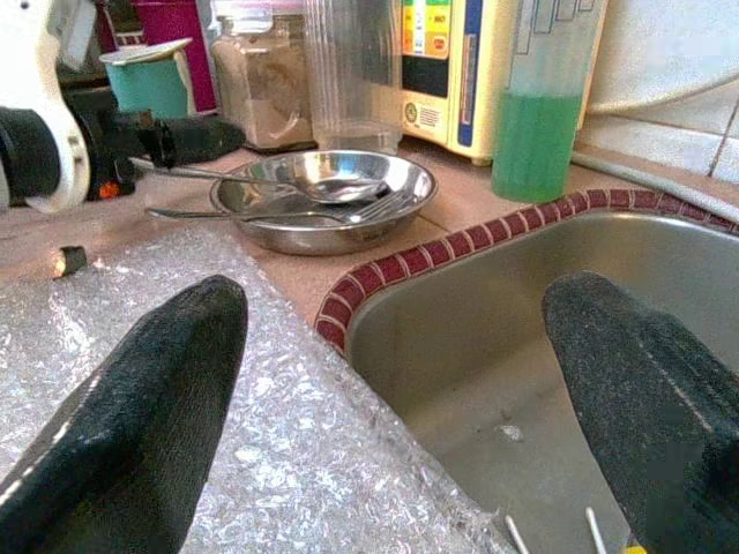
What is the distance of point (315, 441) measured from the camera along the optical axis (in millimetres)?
147

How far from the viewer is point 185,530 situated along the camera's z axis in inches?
2.77

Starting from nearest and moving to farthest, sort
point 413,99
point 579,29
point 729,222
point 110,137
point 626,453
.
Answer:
point 626,453 → point 110,137 → point 579,29 → point 729,222 → point 413,99

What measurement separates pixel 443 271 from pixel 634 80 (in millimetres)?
297

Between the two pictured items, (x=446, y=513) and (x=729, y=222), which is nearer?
(x=446, y=513)

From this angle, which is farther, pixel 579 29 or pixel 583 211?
pixel 583 211

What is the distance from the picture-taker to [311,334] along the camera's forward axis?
202mm

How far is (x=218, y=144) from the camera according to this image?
310 mm

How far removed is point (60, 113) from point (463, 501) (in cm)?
25.3

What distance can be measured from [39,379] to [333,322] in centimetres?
13.1

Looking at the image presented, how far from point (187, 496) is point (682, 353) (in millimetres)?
76

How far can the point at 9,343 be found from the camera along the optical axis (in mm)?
209

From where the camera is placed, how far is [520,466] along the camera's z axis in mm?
344

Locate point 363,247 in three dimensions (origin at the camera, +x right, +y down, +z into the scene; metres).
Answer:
(-0.003, -0.016, 0.303)

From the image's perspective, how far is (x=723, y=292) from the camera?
1.132 feet

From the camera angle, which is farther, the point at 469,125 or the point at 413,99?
the point at 413,99

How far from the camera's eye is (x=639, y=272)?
0.383 m

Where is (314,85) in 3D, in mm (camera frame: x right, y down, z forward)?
(-53, -185, 460)

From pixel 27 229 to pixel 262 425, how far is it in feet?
1.032

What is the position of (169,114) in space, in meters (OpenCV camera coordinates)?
(-0.212, -0.168, 0.495)

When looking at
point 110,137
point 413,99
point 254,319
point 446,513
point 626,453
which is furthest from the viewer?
point 413,99

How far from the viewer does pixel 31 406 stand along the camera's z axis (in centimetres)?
17.1

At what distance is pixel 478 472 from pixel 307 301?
0.194 metres
